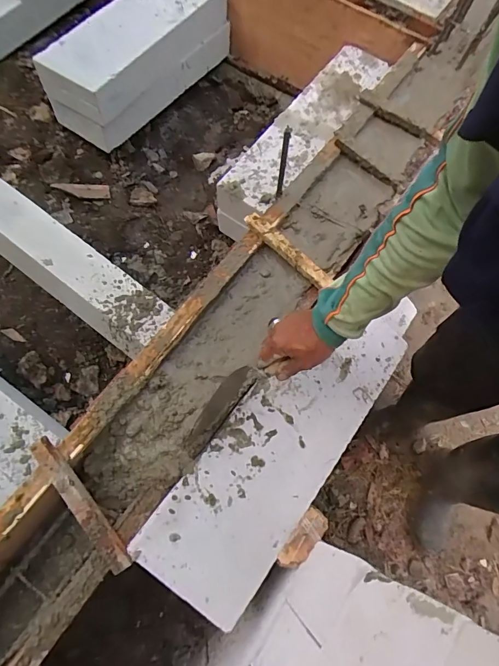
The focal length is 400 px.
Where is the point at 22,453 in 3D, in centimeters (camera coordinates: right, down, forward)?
(-40.2, 21.4, 70.2)

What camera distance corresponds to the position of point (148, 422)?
653 millimetres

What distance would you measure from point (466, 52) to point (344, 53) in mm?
303

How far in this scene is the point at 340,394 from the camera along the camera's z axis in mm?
731

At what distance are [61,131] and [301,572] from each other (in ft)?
3.985

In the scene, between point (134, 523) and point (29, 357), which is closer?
point (134, 523)

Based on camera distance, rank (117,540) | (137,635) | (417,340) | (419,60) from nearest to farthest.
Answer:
(117,540), (137,635), (419,60), (417,340)

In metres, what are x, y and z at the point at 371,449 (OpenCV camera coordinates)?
(0.339, 0.322, 1.096)

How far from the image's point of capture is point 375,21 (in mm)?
1024

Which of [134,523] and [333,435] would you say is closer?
[134,523]

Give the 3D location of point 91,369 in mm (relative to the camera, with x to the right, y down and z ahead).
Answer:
(-387, 91, 971)

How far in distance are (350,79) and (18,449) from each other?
3.812 feet

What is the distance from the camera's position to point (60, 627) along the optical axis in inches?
22.09

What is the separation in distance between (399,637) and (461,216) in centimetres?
37.2

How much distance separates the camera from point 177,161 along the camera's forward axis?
3.946 feet

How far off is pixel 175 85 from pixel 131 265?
552 millimetres

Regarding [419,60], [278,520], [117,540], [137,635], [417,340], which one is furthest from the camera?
[417,340]

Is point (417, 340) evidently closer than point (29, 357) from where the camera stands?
No

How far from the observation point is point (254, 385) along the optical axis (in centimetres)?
69.6

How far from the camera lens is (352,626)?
40.1cm

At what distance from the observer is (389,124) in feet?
2.982

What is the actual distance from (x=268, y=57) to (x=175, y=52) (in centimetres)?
28.4

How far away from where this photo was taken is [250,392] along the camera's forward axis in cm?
69.0
